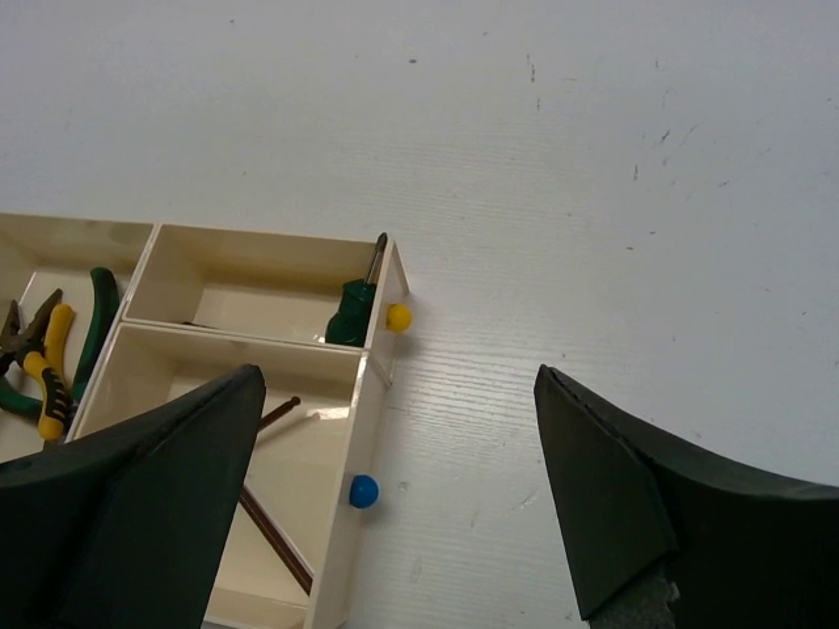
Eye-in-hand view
Prompt: sideways offset the green-handled screwdriver at <348, 324> vs gripper
Response: left 4.1 cm

Prompt: how far do I still have to push forward to be even with the green-handled screwdriver at <348, 324>
Response: 12.7 cm

